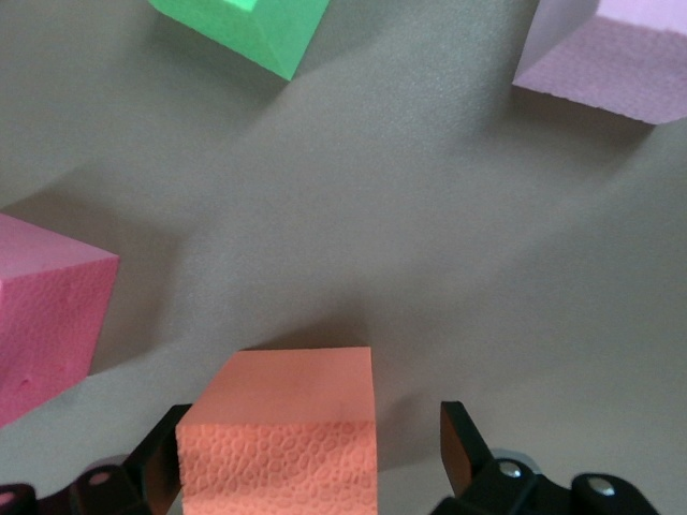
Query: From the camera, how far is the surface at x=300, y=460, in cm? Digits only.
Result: 11.7
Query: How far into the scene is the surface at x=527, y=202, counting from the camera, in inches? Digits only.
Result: 6.6
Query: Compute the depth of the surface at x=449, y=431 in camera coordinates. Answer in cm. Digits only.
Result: 13.5
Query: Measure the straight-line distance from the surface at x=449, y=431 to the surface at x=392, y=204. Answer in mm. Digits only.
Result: 88
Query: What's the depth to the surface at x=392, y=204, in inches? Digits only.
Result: 6.7
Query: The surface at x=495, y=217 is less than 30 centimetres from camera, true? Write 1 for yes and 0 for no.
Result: 1
